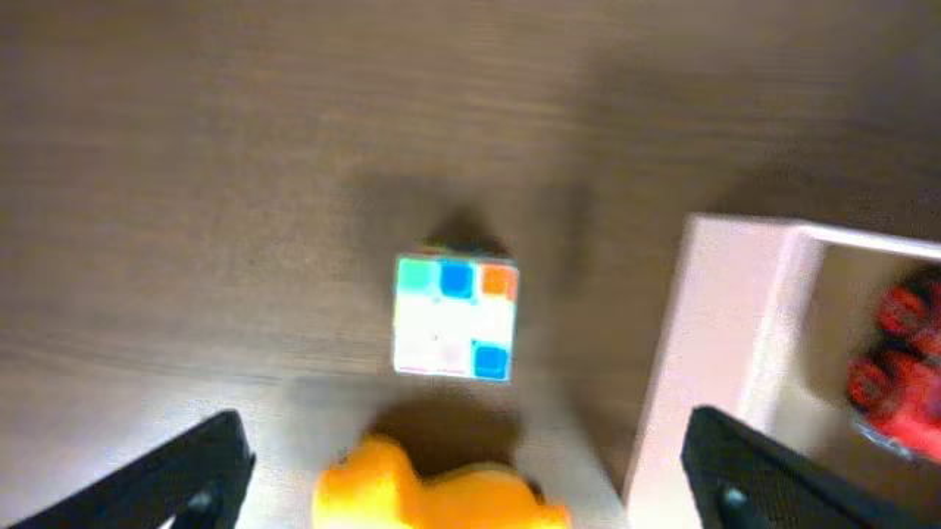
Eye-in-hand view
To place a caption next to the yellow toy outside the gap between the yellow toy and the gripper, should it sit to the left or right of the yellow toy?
left
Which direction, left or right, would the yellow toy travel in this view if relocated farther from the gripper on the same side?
left
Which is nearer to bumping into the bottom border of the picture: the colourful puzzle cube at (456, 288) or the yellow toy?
the yellow toy
